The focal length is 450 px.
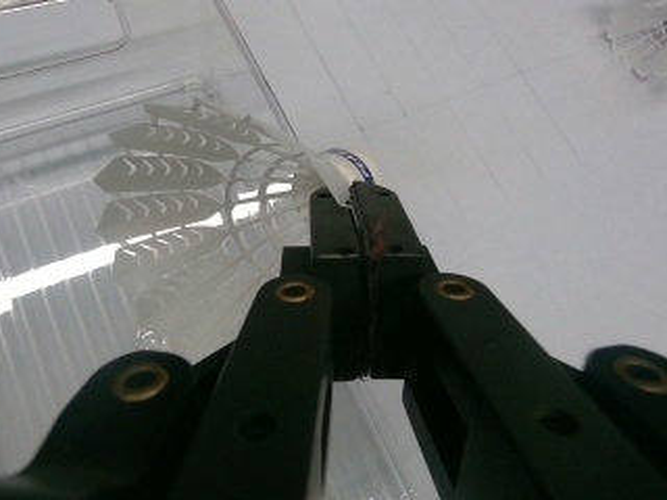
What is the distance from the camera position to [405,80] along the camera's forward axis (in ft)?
0.907

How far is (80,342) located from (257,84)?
163 mm

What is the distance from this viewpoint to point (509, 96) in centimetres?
28.7

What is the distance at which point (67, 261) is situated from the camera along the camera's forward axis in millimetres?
210

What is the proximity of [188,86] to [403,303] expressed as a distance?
21.2 centimetres

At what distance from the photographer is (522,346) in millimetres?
66

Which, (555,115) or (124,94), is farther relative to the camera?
(555,115)

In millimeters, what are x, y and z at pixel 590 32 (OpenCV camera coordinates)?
(180, -153, 318)

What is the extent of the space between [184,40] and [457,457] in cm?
26.3

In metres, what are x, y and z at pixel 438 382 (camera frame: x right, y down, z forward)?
(0.017, 0.021, 0.073)

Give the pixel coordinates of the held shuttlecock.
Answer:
(199, 198)

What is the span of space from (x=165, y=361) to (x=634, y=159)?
1.060ft

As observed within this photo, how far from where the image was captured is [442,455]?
7.2 centimetres

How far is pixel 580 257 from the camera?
0.858ft

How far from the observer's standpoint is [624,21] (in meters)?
0.327

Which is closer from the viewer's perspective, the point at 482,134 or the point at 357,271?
the point at 357,271

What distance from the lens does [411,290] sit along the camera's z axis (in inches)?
3.42

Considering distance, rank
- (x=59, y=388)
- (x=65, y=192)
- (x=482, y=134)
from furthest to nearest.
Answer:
(x=482, y=134) > (x=65, y=192) > (x=59, y=388)
